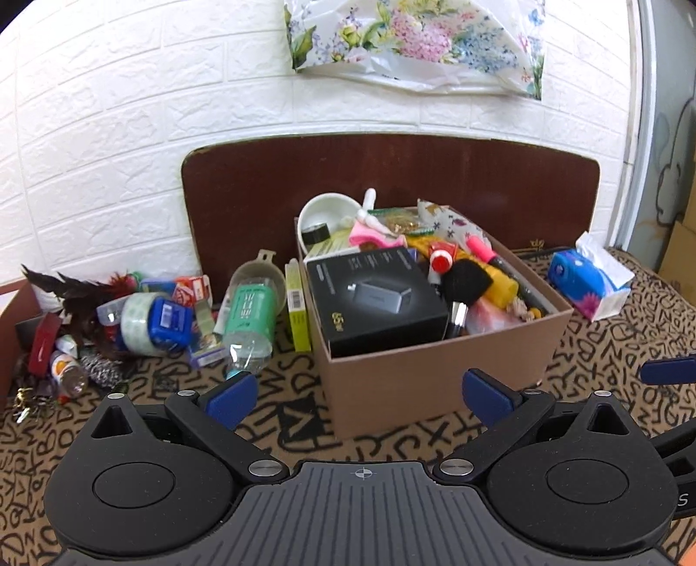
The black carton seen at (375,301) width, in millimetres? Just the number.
100

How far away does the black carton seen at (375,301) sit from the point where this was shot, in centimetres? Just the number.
26.4

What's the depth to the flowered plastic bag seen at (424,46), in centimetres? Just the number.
36.3

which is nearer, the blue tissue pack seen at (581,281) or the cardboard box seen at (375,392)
cardboard box

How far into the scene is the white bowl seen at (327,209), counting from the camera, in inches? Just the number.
17.7

